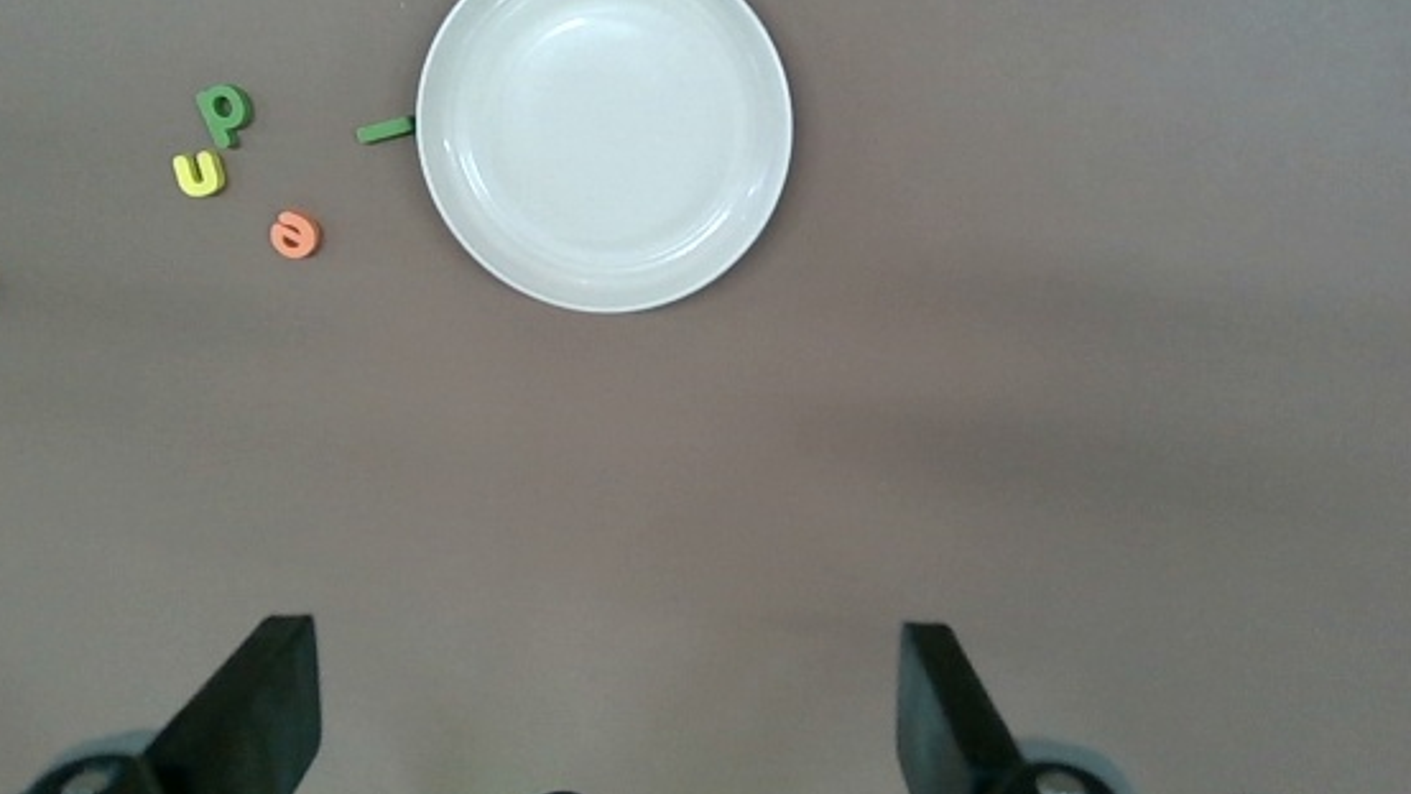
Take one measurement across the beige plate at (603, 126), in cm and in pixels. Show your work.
Actual size ≈ 19.8 cm
Edges: (417, 125), (792, 125)
Size in the image = 792 - 417 = 375 px
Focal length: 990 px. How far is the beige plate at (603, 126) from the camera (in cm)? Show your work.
Distance = focal length × actual size / size in the image = 990 × 19.8 / 375 = 52.3 cm
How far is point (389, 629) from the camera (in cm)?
63.2
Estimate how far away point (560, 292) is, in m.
0.55
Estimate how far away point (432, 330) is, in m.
0.58
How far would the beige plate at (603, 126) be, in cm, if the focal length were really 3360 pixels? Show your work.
Distance = focal length × actual size / size in the image = 3360 × 19.8 / 375 = 177.4 cm
